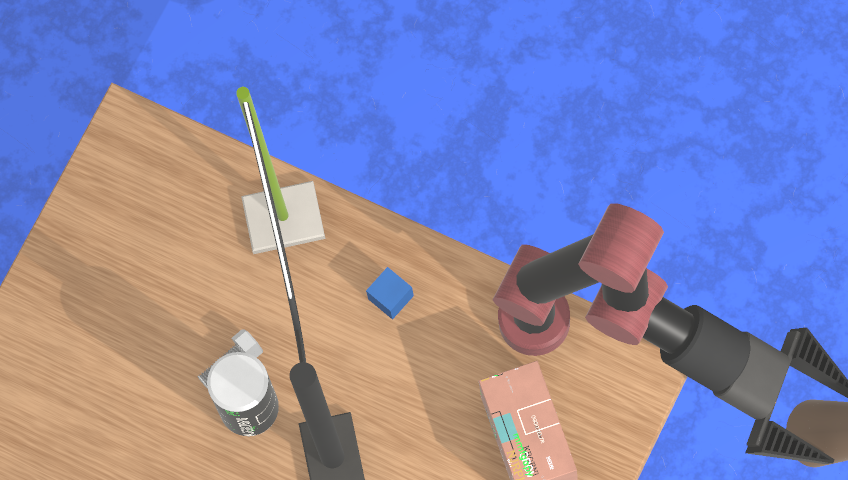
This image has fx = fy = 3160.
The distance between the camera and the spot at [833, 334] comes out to 4.30 m.
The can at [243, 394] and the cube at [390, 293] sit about 0.22 m from each other.
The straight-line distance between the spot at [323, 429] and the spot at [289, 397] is 0.22 m.
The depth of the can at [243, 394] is 3.38 m.
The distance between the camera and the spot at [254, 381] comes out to 3.39 m.
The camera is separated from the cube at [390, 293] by 3.50 m.
